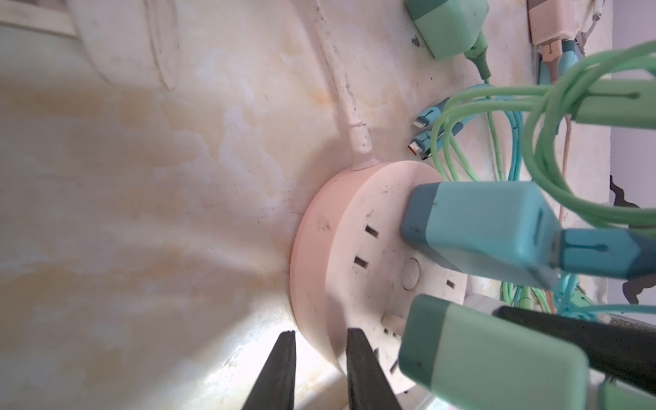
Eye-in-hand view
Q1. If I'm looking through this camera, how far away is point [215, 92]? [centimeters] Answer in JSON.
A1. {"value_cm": 9.7}

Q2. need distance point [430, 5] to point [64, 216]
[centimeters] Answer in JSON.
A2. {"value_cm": 19.1}

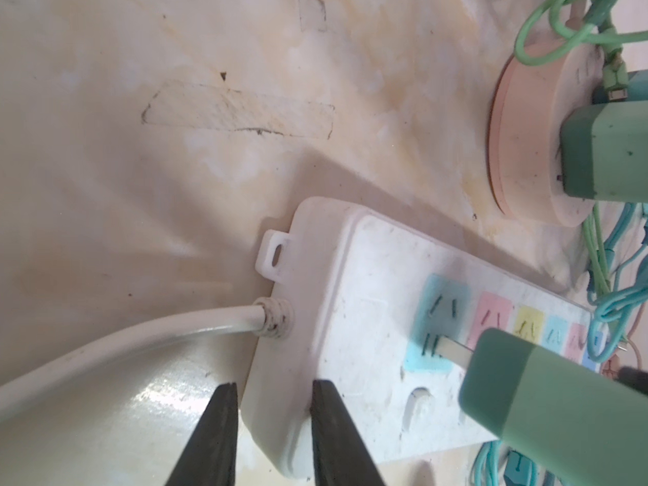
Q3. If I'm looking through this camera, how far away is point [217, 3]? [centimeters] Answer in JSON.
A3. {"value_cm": 9.1}

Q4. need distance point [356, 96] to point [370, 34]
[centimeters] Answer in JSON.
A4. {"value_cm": 2.3}

